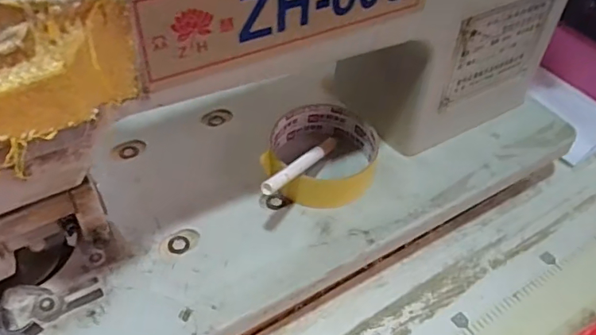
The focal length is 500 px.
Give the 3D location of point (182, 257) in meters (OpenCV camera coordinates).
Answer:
(-0.075, 0.059, 0.327)

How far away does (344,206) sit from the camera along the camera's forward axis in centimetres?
36.4

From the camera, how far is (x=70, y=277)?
0.313m

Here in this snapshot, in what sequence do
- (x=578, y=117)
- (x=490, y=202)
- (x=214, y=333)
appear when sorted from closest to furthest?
(x=214, y=333) < (x=490, y=202) < (x=578, y=117)

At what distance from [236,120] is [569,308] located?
0.982ft

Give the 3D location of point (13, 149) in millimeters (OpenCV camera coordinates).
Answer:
(-113, -7, 199)

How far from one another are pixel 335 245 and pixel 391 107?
0.396ft

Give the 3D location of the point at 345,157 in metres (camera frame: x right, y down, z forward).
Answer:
(0.037, -0.008, 0.394)

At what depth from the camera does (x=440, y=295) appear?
1.244ft

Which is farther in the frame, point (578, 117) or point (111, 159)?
point (578, 117)

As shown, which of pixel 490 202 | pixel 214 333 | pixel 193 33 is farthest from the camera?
pixel 490 202

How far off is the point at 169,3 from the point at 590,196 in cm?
41.5

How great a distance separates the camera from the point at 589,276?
1.300 ft

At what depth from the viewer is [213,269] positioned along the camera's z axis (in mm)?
322

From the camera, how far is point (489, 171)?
1.291 ft

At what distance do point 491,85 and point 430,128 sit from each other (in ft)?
0.220

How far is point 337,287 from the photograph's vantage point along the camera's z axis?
379mm

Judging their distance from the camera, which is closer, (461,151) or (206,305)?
(206,305)

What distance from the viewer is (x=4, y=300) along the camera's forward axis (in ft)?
0.962

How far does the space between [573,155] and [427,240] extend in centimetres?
19.0

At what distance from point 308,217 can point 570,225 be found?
240 millimetres

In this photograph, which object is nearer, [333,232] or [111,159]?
[333,232]

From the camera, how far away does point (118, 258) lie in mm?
325
